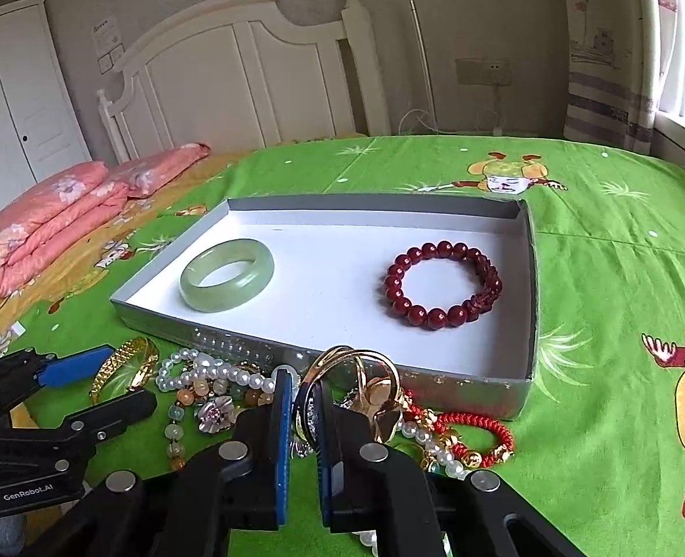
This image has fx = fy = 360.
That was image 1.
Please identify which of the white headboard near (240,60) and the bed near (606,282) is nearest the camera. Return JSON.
{"result": "bed"}
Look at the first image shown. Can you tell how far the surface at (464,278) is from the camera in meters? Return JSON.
{"result_m": 0.233}
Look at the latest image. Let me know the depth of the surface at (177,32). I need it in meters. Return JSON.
{"result_m": 1.164}
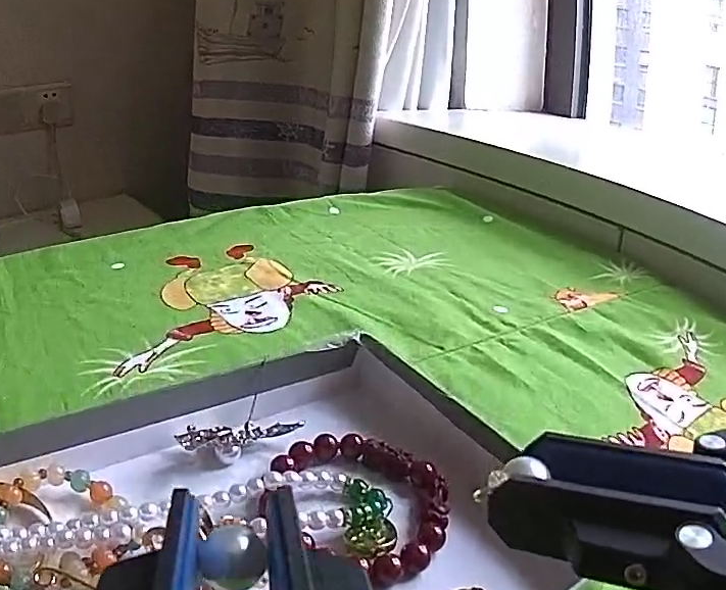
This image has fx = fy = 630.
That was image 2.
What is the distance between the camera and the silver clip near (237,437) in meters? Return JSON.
{"result_m": 0.259}
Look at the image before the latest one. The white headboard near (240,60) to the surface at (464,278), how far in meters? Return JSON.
{"result_m": 1.370}
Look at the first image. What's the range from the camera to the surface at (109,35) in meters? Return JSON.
{"result_m": 1.303}
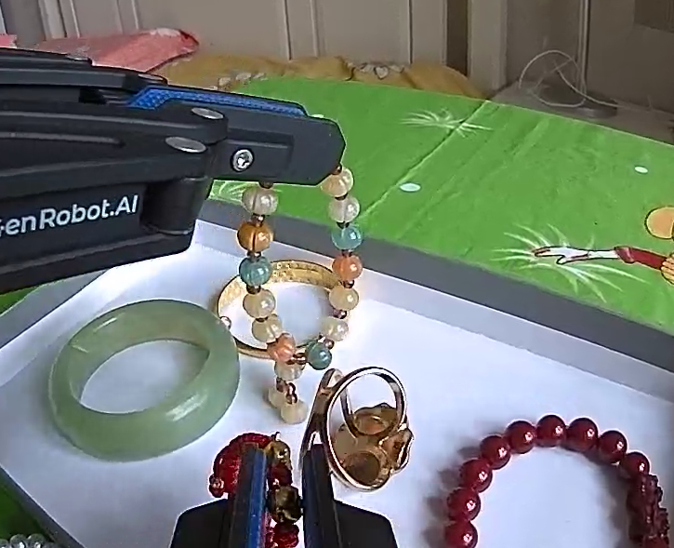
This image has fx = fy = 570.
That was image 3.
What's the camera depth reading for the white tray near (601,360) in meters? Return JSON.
{"result_m": 0.212}
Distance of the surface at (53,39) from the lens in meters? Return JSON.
{"result_m": 1.699}
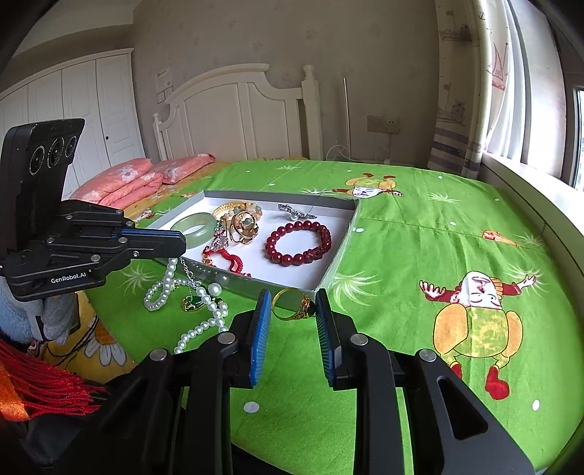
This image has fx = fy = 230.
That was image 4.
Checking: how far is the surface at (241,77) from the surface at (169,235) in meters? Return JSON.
{"result_m": 1.435}
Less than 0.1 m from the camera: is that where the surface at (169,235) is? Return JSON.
{"result": false}
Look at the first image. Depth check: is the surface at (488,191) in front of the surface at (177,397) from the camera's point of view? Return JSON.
{"result": false}
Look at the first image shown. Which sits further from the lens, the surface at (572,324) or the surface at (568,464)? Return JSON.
{"result": "surface at (572,324)"}
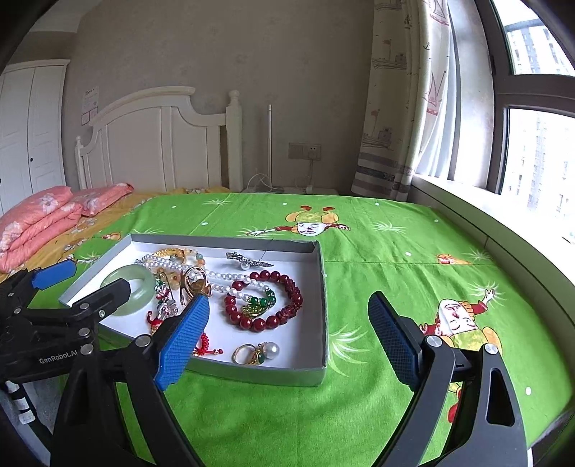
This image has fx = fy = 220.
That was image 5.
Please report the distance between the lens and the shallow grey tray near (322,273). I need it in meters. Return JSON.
{"result_m": 0.213}
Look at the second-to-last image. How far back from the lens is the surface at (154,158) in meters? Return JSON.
{"result_m": 1.932}
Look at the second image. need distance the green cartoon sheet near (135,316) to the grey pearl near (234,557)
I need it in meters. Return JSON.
{"result_m": 0.311}
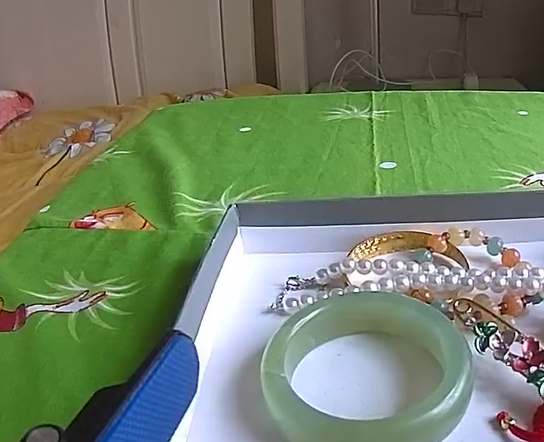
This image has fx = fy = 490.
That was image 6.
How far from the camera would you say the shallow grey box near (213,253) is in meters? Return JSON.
{"result_m": 0.230}
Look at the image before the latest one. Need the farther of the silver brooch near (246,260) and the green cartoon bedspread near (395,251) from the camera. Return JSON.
{"result": "green cartoon bedspread"}
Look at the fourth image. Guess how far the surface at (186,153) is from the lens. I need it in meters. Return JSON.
{"result_m": 1.665}
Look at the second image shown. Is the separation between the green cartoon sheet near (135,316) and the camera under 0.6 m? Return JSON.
{"result": true}
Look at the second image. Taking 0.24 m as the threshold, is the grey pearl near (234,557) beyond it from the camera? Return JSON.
{"result": false}
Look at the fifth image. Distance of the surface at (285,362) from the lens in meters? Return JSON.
{"result_m": 0.155}
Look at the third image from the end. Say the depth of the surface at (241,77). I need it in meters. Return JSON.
{"result_m": 1.118}
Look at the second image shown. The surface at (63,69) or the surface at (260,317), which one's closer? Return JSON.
{"result": "surface at (260,317)"}
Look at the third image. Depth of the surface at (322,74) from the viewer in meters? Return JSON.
{"result_m": 1.128}
